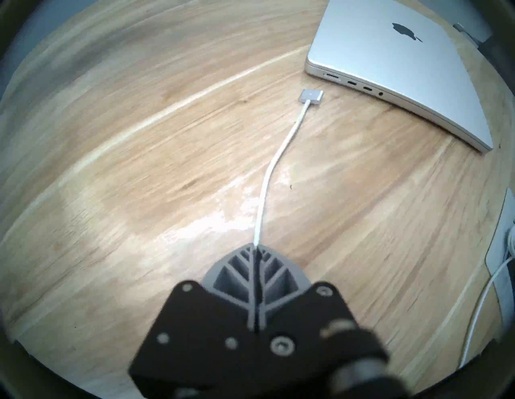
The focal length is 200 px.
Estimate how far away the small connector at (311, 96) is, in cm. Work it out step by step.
Physical size ≈ 1.8 cm
Edge pixels: (300, 96), (322, 97)
Size in the image = √((322 − 300)² + (97 − 96)²) = 22 px
Distance from the camera = focal length × physical size ÷ size in the image = 200 × 1.8 ÷ 22 = 16.4 cm
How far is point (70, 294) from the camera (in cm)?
10.8
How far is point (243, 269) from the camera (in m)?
0.10
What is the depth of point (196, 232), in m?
0.12
